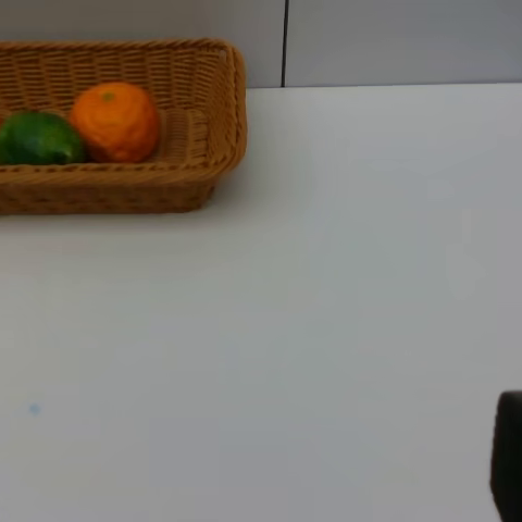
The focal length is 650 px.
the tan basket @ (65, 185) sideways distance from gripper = Left: 11.6 centimetres.
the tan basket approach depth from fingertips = 38.1 centimetres.
